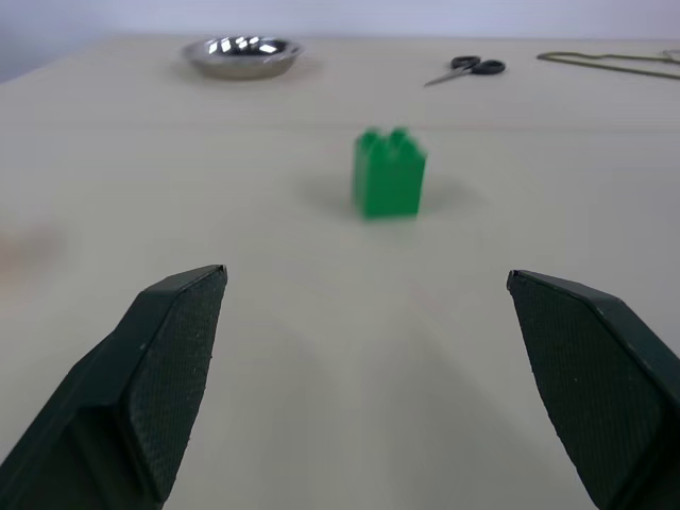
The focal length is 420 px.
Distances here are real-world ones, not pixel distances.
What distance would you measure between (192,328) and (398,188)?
0.564ft

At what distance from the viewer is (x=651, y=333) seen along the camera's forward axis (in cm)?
6.7

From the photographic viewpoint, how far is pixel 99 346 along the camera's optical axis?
64 mm

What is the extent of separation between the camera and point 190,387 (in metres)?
0.08

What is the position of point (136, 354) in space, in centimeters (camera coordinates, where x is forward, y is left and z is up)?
(6.1, 3.0, -1.4)

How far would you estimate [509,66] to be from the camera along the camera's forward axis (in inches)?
21.37

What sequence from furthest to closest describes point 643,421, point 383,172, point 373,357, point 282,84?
point 282,84 > point 383,172 > point 373,357 > point 643,421

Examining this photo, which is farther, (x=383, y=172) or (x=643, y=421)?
(x=383, y=172)

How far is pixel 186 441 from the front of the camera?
7.5 cm

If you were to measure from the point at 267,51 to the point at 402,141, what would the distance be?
1.237ft

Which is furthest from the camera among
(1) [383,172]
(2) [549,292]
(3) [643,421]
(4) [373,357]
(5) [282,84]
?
(5) [282,84]

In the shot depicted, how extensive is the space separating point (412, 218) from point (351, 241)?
0.137 feet

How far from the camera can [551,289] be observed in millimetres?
86

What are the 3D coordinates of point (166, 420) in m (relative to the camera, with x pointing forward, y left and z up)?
(0.067, 0.028, -0.026)

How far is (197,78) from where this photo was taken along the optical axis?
47.5cm

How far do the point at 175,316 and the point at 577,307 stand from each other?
72 mm

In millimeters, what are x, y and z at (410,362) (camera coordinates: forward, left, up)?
(148, -25, -37)

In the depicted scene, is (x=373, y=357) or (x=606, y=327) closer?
(x=606, y=327)

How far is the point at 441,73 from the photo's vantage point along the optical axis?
51.3 cm

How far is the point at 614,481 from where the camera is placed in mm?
65

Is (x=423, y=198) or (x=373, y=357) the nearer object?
(x=373, y=357)

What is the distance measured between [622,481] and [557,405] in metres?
0.02

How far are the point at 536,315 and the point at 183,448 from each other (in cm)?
7.6
